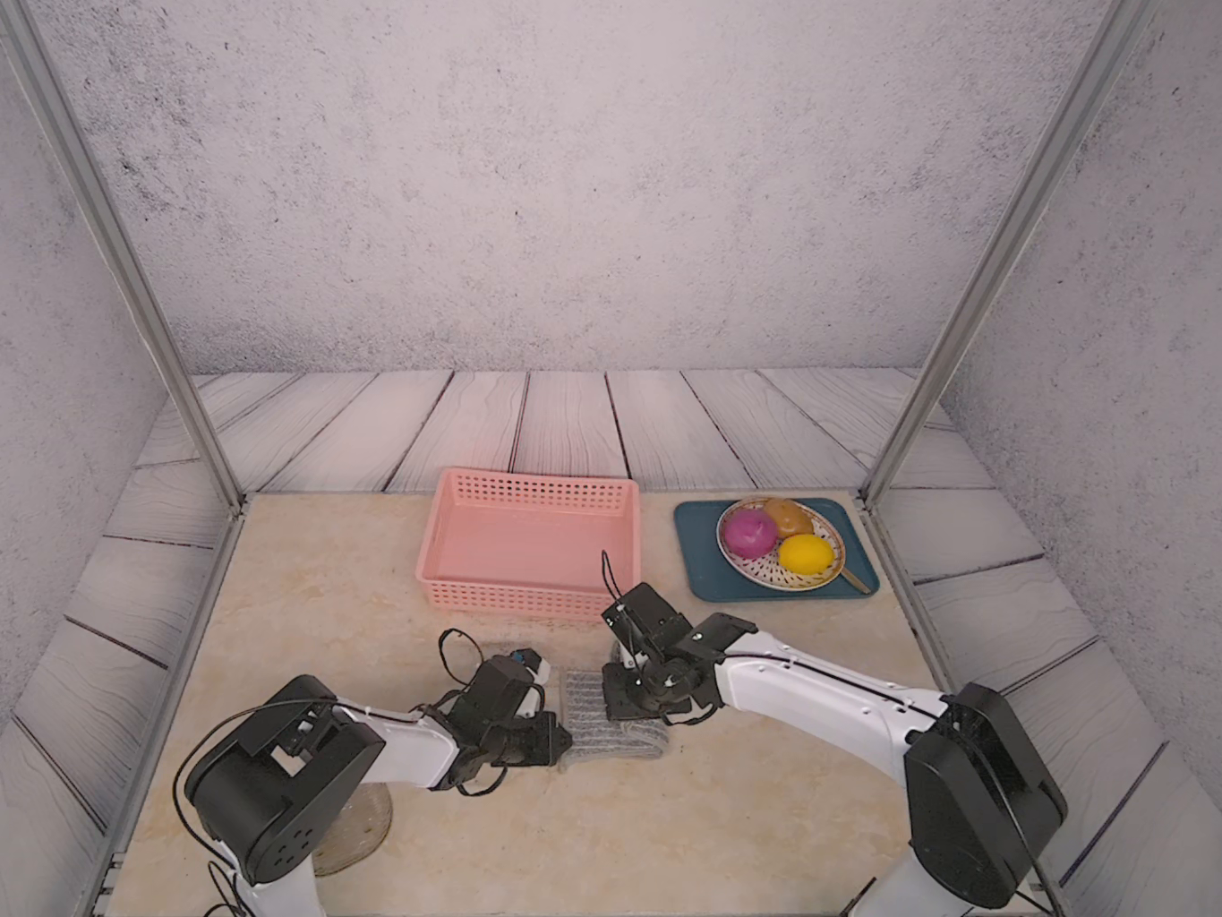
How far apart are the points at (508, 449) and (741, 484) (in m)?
0.447
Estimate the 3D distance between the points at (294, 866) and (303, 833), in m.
0.034
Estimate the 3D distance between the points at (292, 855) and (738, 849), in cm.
58.1
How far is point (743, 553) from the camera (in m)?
1.105
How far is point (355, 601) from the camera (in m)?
1.093
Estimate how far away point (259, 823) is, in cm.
46.8
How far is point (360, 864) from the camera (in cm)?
81.7
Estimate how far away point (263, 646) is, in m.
1.046
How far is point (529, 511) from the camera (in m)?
1.208
